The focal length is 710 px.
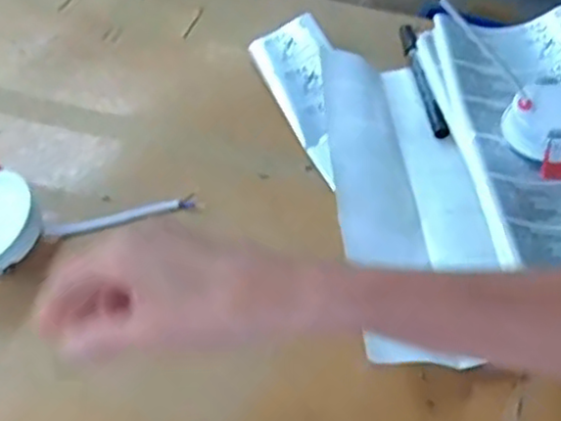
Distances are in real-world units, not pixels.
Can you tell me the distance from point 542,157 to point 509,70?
0.107 metres

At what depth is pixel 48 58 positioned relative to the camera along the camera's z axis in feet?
2.179

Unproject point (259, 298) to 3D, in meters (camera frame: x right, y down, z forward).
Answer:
(-0.009, 0.040, 0.323)

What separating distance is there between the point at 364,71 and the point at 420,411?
0.303 metres

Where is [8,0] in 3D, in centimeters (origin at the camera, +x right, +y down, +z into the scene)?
(-25.3, -19.9, 72.5)

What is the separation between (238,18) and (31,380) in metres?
0.388

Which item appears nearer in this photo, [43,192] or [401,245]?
[401,245]

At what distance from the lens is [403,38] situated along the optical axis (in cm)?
65.0

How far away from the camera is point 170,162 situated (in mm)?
571

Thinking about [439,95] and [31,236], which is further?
[439,95]

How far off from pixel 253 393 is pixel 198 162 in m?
0.207

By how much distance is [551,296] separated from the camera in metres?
0.314

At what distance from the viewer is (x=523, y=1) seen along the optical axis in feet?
6.194

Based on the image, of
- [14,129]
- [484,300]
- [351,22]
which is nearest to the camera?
[484,300]

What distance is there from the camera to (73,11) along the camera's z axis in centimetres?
70.7

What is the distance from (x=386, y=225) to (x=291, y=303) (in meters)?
0.188

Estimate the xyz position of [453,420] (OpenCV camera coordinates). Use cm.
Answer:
(10.4, 12.7, 41.5)

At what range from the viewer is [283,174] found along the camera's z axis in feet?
1.834

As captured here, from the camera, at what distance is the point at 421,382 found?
0.429 meters

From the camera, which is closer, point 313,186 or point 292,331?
point 292,331

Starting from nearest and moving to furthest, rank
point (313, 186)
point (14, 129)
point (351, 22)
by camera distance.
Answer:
1. point (313, 186)
2. point (14, 129)
3. point (351, 22)

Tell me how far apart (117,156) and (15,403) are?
0.673 feet

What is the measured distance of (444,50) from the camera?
0.587 metres
